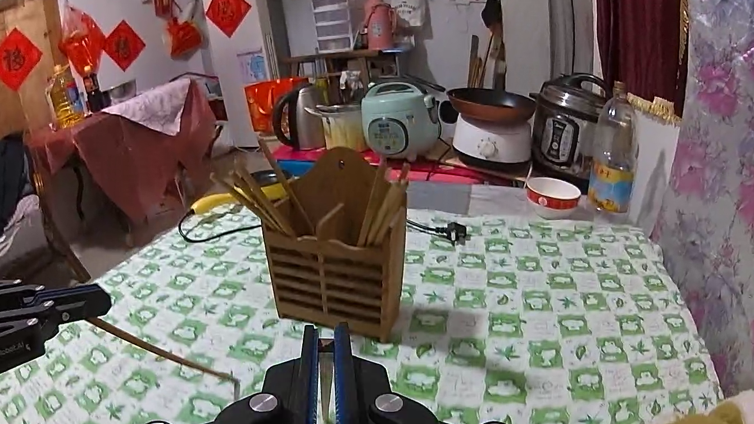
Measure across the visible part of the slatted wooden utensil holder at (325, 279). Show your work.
Actual span ≈ 20.1 cm
Opposite edges: (325, 325), (343, 147)
Span in pixels = √((343 - 325)² + (325 - 147)²) = 179 px
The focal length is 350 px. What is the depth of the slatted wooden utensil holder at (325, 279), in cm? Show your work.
Distance = focal length · actual span / span in pixels = 350 · 20.1 / 179 = 39.3 cm
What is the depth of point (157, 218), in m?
1.929
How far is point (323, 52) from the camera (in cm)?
199.2
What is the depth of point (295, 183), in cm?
40.0
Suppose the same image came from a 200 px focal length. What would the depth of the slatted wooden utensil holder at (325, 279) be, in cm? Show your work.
Distance = focal length · actual span / span in pixels = 200 · 20.1 / 179 = 22.5 cm
